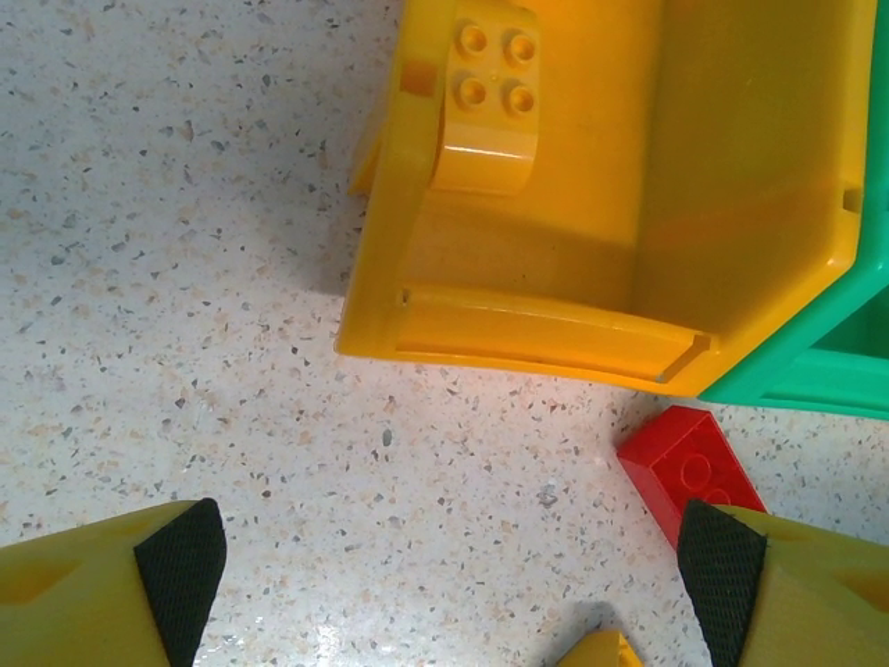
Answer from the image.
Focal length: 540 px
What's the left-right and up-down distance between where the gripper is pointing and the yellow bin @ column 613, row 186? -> 5.9 centimetres to the right, 3.0 centimetres up
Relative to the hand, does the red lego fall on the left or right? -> right
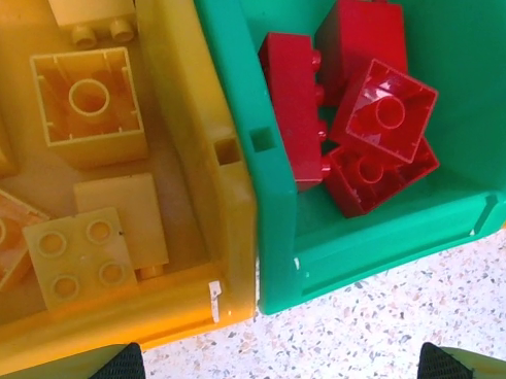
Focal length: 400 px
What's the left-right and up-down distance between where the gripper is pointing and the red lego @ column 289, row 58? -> 0.2 centimetres to the right, 5.7 centimetres up
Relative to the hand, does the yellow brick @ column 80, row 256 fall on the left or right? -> left
